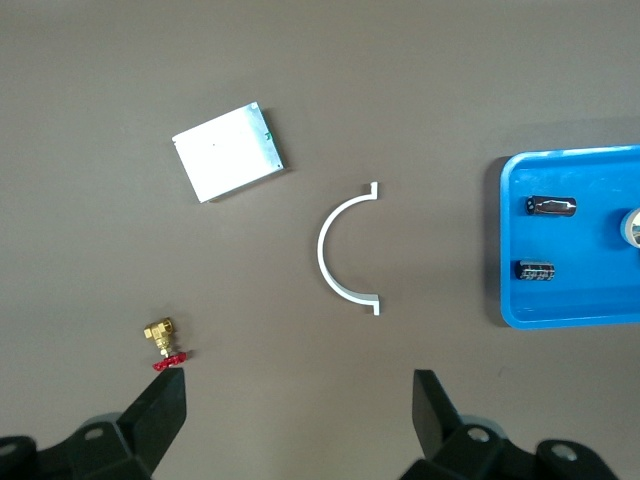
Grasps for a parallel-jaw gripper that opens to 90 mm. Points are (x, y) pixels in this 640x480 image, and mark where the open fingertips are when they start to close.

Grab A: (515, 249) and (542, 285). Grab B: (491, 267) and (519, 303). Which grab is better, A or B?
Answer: A

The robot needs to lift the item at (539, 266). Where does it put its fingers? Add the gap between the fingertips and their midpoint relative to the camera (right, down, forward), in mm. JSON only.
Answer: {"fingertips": [[527, 282], [530, 253]], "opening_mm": 46, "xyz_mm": [316, 36, 592]}

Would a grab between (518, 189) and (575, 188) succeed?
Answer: No

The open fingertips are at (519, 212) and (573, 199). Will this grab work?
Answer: Yes

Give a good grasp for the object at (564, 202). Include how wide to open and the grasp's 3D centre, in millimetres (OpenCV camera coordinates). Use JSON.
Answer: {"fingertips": [[544, 221], [547, 190]], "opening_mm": 47, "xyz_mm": [336, -58, 580]}

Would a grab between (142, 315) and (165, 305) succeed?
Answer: No

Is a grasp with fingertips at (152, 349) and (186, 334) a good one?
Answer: Yes

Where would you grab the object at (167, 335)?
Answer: [[163, 315], [175, 365]]

